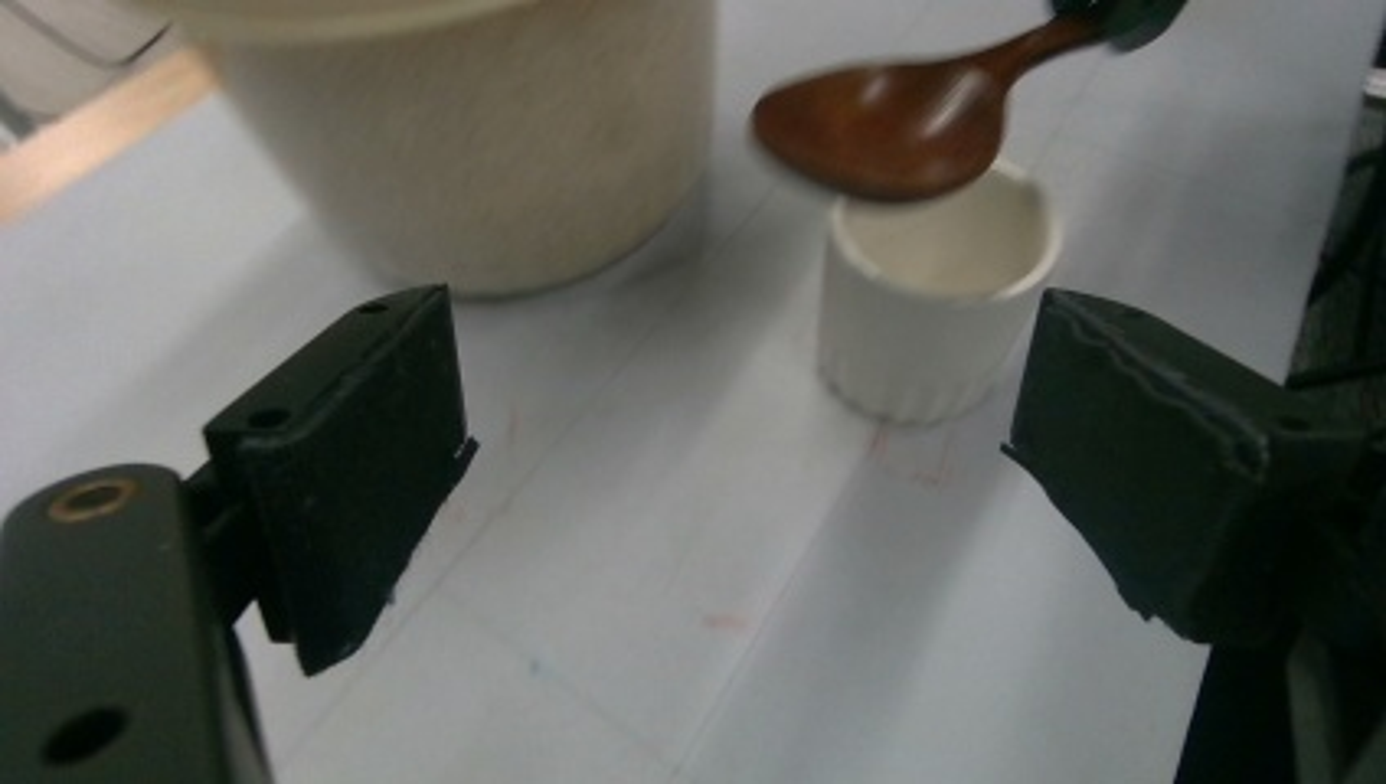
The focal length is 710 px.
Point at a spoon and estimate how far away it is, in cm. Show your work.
Position in the image: (887, 129)
Edges: (923, 62), (955, 189)
Apparent size = √((955 - 923)² + (189 - 62)²) = 131 px
Physical size ≈ 3.2 cm
Depth = focal length × physical size / apparent size = 710 × 3.2 / 131 = 17.3 cm
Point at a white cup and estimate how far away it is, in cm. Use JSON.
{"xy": [936, 269], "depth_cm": 24.5}
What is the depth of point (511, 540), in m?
0.229
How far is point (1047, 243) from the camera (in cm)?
19.3
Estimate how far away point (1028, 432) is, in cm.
10.0
